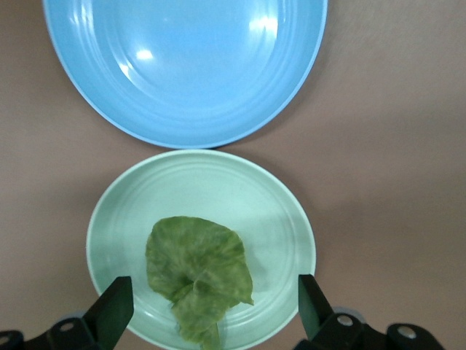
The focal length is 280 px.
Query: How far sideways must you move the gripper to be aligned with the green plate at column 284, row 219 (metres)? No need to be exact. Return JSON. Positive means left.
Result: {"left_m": -0.05}
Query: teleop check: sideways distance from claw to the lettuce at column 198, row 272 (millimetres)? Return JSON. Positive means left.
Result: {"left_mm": 20}
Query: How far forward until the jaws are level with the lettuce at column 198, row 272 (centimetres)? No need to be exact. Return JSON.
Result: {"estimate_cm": 8}
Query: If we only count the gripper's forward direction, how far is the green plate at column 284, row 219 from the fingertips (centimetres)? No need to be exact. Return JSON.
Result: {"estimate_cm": 8}
